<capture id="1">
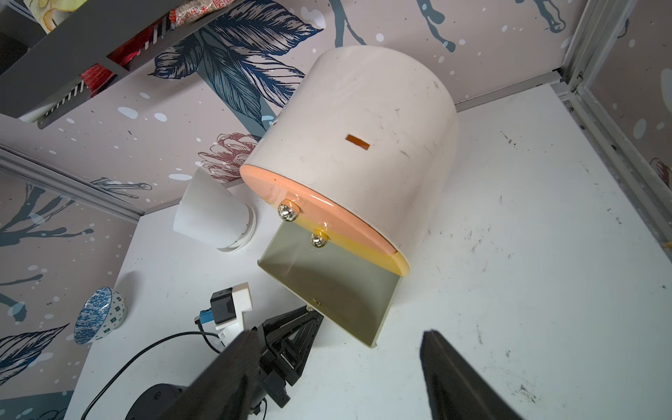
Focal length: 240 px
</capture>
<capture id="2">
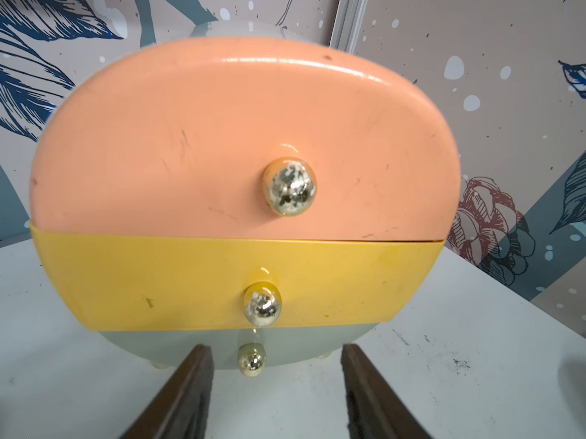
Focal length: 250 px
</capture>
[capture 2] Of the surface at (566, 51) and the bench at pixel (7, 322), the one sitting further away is the surface at (566, 51).
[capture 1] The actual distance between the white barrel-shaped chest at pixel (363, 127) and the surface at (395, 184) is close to 6 cm.
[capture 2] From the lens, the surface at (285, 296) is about 15 cm away.
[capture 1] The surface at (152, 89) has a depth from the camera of 48 cm.
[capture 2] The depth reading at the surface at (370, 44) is 50 cm.
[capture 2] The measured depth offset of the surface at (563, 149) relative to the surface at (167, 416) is 31 cm.
